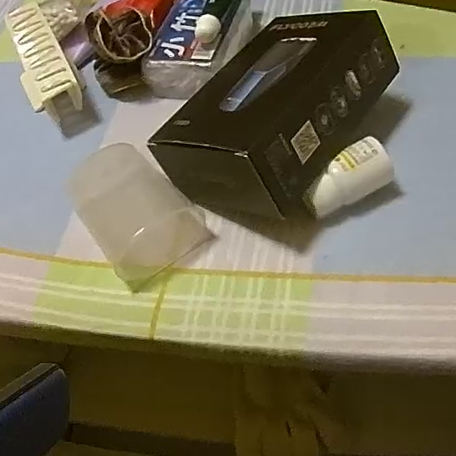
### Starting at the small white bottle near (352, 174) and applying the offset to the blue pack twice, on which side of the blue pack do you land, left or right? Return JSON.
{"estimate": "left"}

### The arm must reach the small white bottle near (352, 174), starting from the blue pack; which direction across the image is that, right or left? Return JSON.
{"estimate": "right"}

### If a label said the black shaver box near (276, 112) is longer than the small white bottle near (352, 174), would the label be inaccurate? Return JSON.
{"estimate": "no"}

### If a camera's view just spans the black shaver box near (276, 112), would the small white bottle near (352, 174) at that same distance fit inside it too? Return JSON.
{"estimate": "yes"}

